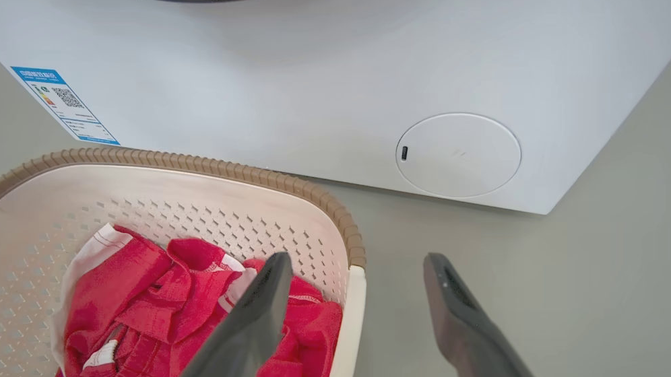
Check whether the distance from the camera to the point at (178, 232) is below 20cm. True or false?
false
In three-dimensional space, how far apart are the point at (485, 292) and the point at (386, 227)? Measure in cm. Roughly is fine. Number only.
12
What's the camera depth reading for the point at (397, 366)? Measure in cm. Roughly is fine. Number only.
28
What's the straight distance from the point at (397, 366) over to the point at (523, 257)? Measure in cm. Roughly is fine. Number only.
17
I'm wondering how far the point at (178, 232) is from the point at (556, 292). Measure in cm. Roughly is fine. Number only.
35
Say the depth of the point at (523, 257). Measure in cm. Roughly is fine. Number only.
33
